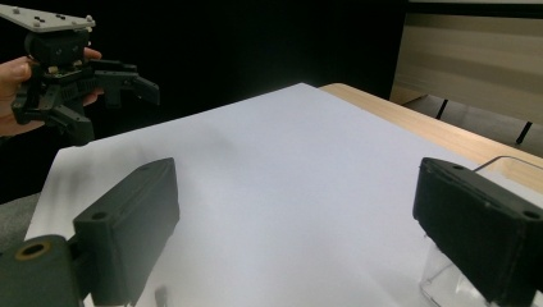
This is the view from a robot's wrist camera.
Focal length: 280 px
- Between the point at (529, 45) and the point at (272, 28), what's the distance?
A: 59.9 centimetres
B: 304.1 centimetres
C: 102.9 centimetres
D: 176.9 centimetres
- C
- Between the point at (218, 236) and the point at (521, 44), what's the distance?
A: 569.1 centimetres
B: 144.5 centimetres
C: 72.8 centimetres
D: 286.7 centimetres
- B
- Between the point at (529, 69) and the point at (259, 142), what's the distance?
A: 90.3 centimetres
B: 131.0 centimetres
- B
